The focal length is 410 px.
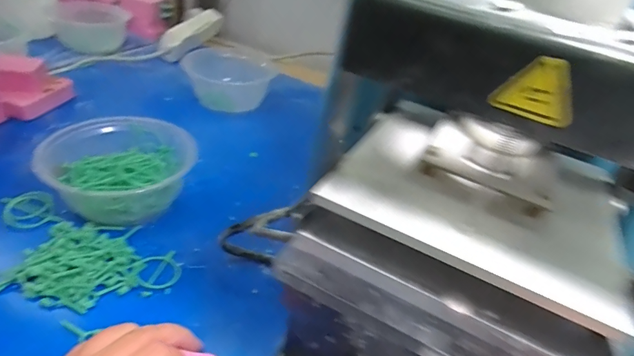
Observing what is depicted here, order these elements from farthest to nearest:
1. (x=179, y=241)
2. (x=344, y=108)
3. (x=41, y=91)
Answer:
(x=41, y=91) > (x=179, y=241) > (x=344, y=108)

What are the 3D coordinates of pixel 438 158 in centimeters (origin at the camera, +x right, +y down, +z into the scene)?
(6.1, -1.0, 20.5)

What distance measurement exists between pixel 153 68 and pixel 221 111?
0.180 m

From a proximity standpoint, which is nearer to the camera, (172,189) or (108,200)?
(108,200)

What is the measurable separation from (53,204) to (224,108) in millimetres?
272

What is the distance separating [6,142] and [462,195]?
1.702 feet

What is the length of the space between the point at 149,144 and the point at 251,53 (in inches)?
10.46

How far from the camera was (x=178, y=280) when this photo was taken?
0.352 metres

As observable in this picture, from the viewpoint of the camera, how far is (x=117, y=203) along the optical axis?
35.9 cm

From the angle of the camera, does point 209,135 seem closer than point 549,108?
No

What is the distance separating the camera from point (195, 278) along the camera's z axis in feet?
1.172

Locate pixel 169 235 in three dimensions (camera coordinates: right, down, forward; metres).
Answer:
(-0.141, 0.055, 0.391)

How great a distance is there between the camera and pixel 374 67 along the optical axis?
15.4 centimetres

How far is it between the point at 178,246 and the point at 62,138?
0.521ft

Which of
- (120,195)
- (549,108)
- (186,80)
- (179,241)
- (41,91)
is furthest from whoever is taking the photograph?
(186,80)

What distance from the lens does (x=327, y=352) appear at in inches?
10.29

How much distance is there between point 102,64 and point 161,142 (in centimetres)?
32.6

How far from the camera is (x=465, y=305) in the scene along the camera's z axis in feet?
0.579

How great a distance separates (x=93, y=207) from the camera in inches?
14.07

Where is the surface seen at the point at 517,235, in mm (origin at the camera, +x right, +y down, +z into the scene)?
(93, 27, 185)

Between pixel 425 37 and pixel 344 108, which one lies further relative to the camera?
pixel 344 108

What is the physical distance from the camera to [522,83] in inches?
5.21

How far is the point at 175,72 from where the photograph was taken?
2.258 feet
